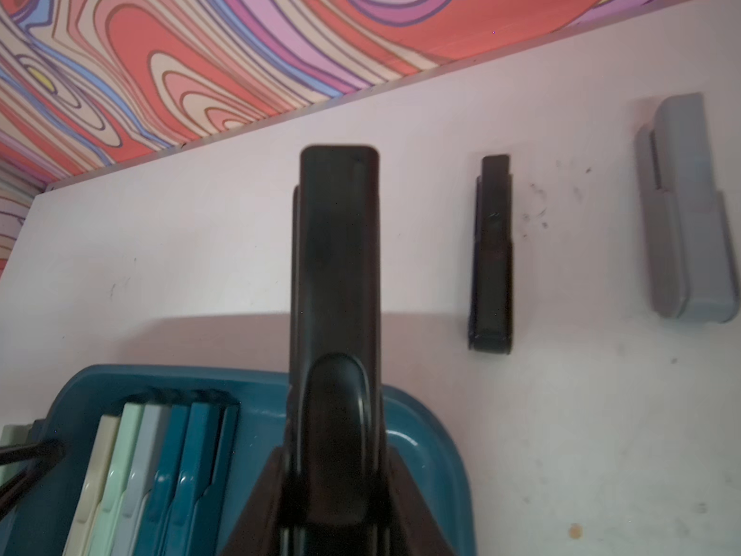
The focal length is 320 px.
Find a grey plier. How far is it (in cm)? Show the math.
Position in the image: (688, 210)
Edges: (670, 96), (698, 321)
Span in pixels = √((698 - 670)² + (321 - 96)²) = 227 px
True span ≈ 14.6 cm
Distance = focal length · true span / span in pixels = 320 · 14.6 / 227 = 20.6 cm
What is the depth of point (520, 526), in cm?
19.7
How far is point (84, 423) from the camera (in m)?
0.300
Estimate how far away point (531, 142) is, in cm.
28.3
